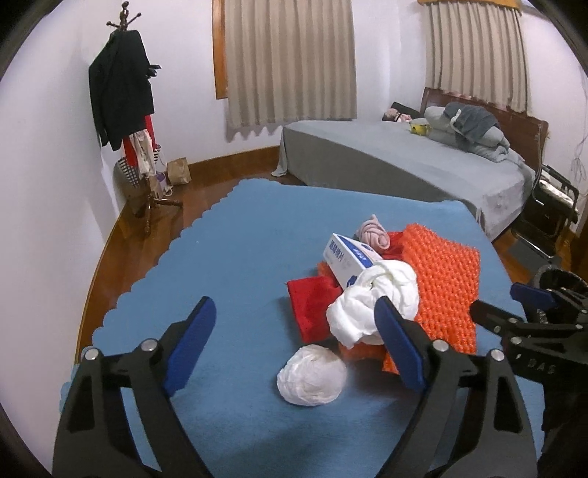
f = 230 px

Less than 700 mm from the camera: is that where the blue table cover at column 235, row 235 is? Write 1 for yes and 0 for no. 1
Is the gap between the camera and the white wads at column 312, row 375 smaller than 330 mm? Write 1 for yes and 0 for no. 1
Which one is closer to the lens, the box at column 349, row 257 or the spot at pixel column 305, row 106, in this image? The box at column 349, row 257.
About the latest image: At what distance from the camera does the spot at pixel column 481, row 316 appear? 117 mm.
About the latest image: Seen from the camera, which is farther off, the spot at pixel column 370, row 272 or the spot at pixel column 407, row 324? The spot at pixel column 370, row 272.
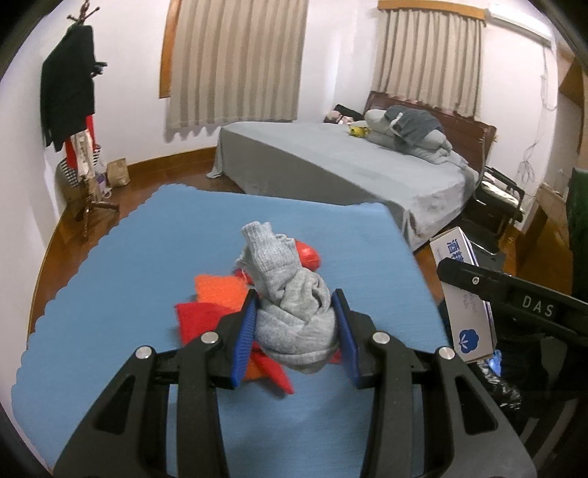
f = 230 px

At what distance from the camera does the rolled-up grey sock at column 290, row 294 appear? 101 mm.
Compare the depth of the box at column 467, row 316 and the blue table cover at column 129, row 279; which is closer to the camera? The box.
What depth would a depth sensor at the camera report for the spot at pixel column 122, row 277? 264 mm.
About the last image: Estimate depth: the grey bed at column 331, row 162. 994 mm.
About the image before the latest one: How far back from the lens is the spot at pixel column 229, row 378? 184 mm.
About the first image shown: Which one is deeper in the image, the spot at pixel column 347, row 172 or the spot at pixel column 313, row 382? The spot at pixel column 347, row 172.
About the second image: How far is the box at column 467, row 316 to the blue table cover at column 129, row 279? 392 mm.
